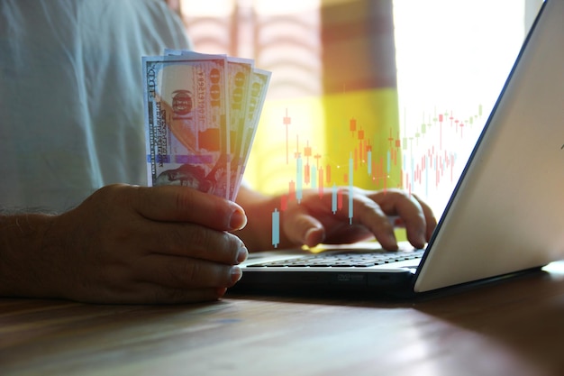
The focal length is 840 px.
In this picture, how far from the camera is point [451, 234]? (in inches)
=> Around 21.1 inches.
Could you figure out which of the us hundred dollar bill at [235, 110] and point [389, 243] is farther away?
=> Point [389, 243].
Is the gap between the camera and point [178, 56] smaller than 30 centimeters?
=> No.
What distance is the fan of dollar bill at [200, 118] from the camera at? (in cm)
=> Around 64.5 centimeters.
